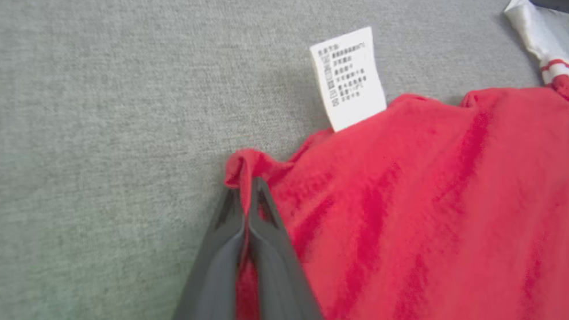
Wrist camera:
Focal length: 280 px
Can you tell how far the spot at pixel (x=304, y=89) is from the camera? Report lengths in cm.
From the lens, the spot at pixel (x=304, y=89) is about 12.5 cm away.

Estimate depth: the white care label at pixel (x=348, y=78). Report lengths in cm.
The camera sees the white care label at pixel (x=348, y=78) at a depth of 11.8 cm.

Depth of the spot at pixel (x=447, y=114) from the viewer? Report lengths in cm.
The camera sees the spot at pixel (x=447, y=114) at a depth of 14.8 cm.

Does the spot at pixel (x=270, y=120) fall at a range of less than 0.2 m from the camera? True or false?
True

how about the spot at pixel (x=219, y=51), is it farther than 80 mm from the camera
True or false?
True

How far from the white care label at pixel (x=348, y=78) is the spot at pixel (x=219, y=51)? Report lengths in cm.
A straight line from the spot at pixel (x=219, y=51) to the white care label at pixel (x=348, y=78) would be 5.4 cm long.

